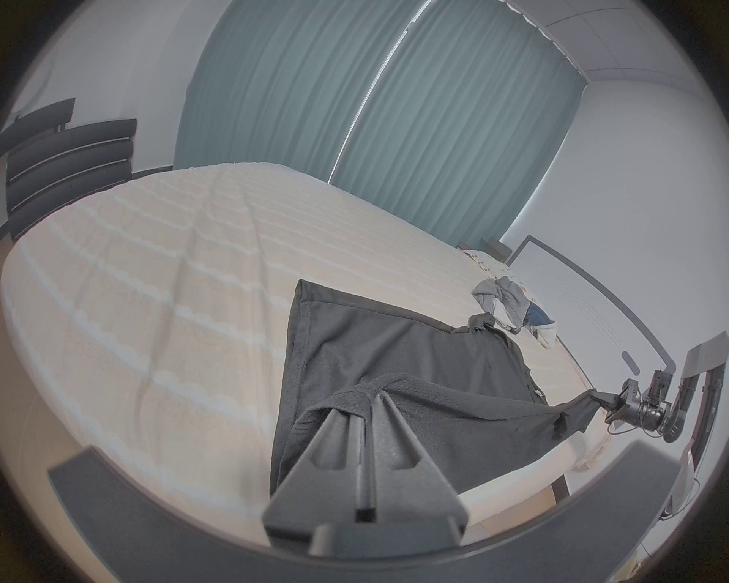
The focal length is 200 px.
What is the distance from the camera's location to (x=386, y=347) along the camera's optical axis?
0.900 feet

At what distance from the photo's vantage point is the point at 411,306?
0.408 metres

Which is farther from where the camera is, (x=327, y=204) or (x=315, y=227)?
(x=327, y=204)

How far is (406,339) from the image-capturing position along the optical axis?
12.22 inches

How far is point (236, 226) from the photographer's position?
33.6 centimetres

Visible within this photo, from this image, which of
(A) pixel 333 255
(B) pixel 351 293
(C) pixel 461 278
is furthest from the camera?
(C) pixel 461 278

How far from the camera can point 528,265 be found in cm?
130.3

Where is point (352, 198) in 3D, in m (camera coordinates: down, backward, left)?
(-0.543, -1.077, 0.064)

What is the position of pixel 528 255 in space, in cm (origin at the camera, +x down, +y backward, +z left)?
(-30.6, -132.9, -137.7)

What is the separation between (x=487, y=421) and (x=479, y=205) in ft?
6.126

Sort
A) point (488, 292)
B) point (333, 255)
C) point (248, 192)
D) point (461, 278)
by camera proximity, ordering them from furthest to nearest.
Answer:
1. point (461, 278)
2. point (488, 292)
3. point (248, 192)
4. point (333, 255)

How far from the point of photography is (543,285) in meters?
1.138

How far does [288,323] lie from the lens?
0.234m

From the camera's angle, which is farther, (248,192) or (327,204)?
(327,204)

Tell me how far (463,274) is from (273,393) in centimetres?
90.8

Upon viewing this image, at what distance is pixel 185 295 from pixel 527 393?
666 mm

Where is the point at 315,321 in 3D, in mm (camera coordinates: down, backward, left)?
(38, -251, 62)

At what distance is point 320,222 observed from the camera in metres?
0.541

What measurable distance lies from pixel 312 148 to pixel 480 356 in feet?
5.582

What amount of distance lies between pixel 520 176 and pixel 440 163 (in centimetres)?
82.7

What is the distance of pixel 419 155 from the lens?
4.359 ft

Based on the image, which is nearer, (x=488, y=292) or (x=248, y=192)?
(x=248, y=192)

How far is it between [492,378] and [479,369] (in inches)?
1.52
